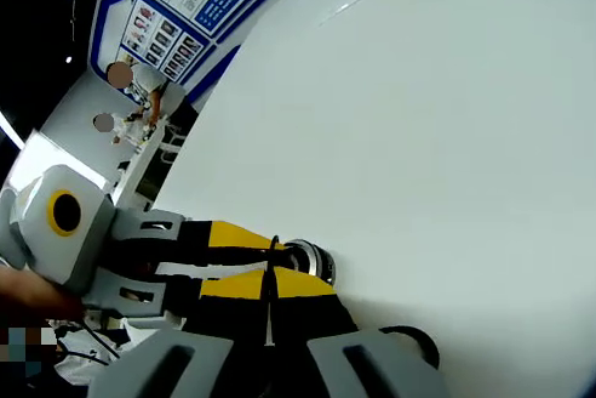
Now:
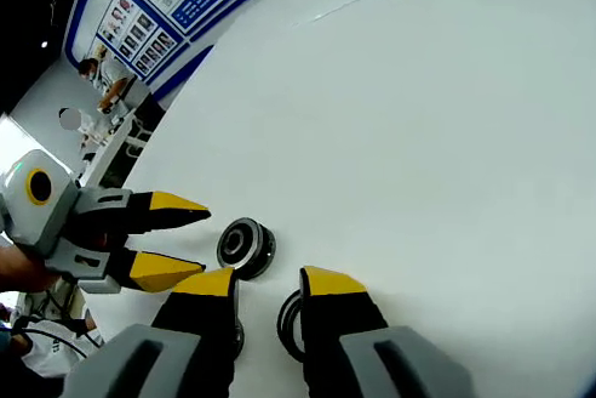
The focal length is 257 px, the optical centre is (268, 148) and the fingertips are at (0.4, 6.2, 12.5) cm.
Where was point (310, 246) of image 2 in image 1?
[363, 263]
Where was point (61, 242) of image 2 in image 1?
[99, 272]
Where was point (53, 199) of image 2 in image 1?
[84, 227]
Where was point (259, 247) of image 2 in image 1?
[318, 271]
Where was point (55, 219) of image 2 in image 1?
[87, 248]
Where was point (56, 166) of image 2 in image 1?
[85, 184]
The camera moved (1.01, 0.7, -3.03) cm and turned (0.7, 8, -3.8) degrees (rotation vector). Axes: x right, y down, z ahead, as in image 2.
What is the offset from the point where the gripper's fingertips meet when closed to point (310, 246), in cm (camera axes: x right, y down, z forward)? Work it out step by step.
Same point in image 1: (363, 263)
Lens distortion: too large to triangulate
Estimated depth ≈ 15.4 cm
Right of the camera ≈ 2.7 cm
Down from the camera ≈ 6.3 cm
Offset = (right, down, depth) − fingertips = (2.7, 6.3, 15.4) − (0.4, 6.2, 12.5) = (2.3, 0.1, 2.9) cm
Is that point where the fingertips would close? no
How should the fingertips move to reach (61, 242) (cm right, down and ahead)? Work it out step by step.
Same point in image 1: (99, 272)
Lens distortion: too large to triangulate
Estimated depth ≈ 14.9 cm
Right of the camera ≈ -17.1 cm
Down from the camera ≈ 7.7 cm
Offset = (right, down, depth) − fingertips = (-17.1, 7.7, 14.9) − (0.4, 6.2, 12.5) = (-17.5, 1.5, 2.4) cm
Is that point where the fingertips would close? no
